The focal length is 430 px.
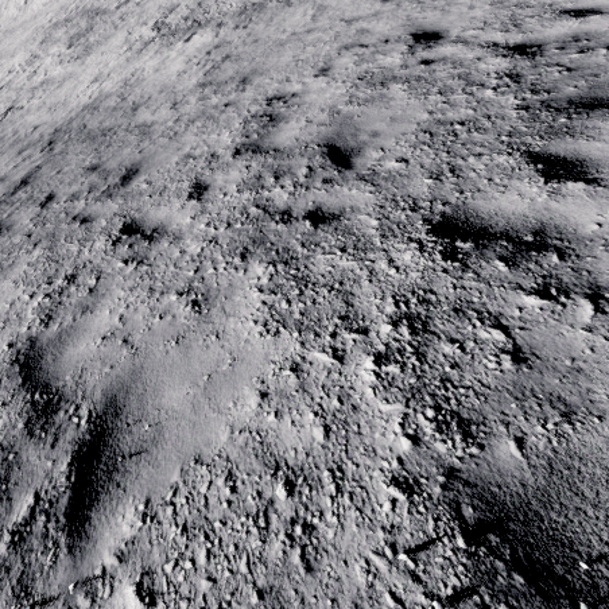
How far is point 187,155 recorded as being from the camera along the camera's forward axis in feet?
23.0

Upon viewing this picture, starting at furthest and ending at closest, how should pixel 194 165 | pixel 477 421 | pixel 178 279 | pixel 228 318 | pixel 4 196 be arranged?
1. pixel 4 196
2. pixel 194 165
3. pixel 178 279
4. pixel 228 318
5. pixel 477 421

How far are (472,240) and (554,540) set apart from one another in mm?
1997

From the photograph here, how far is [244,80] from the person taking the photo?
9.56 m

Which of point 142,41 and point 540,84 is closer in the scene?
point 540,84

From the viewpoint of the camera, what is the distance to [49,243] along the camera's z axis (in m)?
6.09

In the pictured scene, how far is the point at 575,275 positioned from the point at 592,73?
10.6 feet

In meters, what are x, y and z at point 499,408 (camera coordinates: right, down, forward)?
(0.96, 0.51, 2.29)

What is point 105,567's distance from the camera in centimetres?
230

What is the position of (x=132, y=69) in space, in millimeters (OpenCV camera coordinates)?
(-7153, -9794, 16634)

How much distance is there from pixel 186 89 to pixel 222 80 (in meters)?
1.31

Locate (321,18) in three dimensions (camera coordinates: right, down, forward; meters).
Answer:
(0.45, -7.92, 11.31)

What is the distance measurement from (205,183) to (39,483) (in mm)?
4133

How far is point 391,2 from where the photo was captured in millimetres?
9986

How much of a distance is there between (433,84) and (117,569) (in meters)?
6.24

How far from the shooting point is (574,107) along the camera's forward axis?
4.19 m

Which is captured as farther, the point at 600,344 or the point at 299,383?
the point at 299,383

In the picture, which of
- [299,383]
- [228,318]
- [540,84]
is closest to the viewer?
[299,383]

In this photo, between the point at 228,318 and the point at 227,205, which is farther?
the point at 227,205

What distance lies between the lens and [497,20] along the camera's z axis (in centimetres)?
676

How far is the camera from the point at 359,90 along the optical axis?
259 inches

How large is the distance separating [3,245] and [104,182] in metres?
1.97

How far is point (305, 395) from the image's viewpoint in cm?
271
